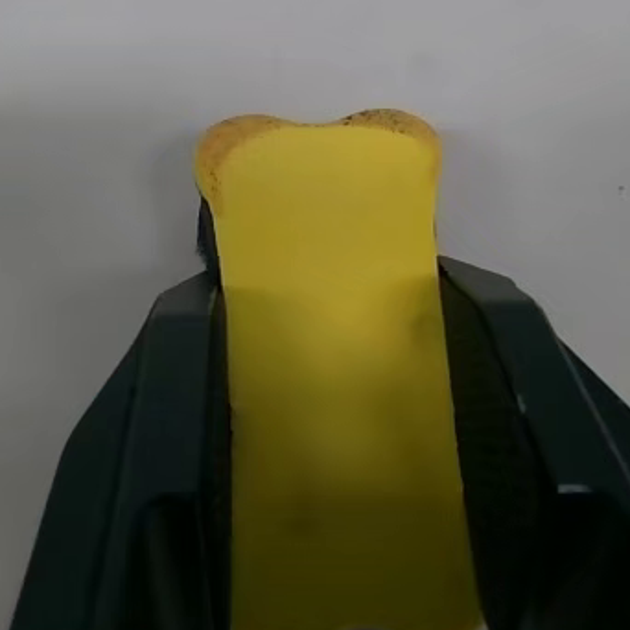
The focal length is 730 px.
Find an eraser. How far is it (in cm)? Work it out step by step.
Pixel: (330, 339)
Opposite edges: (319, 124), (357, 627)
Span in the image = sqrt((357 - 319)^2 + (627 - 124)^2) = 504 px
Real span: about 6.1 cm
Distance = focal length * real span / span in the image = 730 * 6.1 / 504 = 8.8 cm
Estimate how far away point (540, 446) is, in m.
0.063
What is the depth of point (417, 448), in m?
0.082
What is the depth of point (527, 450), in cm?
6.4
